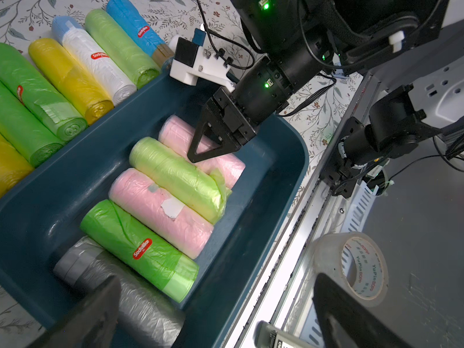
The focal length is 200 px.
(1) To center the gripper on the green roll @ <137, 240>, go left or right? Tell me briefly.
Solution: Hmm, left.
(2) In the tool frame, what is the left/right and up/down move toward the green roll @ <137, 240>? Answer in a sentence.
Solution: It's 3.6 inches left and 3.1 inches down.
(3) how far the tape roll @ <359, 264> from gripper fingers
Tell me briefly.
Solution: Close to 14.0 inches.
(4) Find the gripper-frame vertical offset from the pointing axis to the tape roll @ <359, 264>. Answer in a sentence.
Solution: Move 7.6 inches down.
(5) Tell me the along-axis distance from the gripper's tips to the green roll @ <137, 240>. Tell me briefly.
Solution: 4.2 inches.
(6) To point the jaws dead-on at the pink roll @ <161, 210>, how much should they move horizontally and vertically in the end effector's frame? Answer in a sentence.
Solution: You'd move 2.5 inches left and 2.0 inches down.
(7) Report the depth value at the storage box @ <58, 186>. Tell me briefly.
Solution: Looks like 8.9 inches.
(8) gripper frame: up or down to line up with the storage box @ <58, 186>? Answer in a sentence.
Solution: Move the gripper down.
